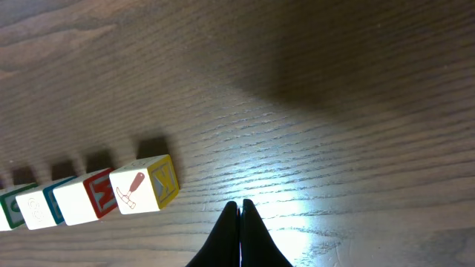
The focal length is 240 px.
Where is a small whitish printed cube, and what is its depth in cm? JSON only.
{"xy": [37, 202], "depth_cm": 17.7}
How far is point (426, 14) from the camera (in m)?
0.121
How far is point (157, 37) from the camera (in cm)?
15.9
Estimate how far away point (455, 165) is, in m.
0.131
